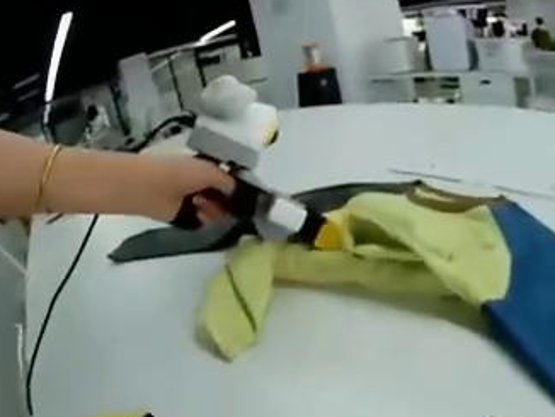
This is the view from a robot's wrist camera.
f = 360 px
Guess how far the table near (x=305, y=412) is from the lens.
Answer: 19.4cm
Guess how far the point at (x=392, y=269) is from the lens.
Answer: 27.9cm
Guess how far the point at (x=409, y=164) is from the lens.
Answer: 54.5cm
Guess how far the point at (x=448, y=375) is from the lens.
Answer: 18.5cm
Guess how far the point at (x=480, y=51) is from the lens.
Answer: 193.7cm
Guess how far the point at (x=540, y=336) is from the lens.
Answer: 17.8cm
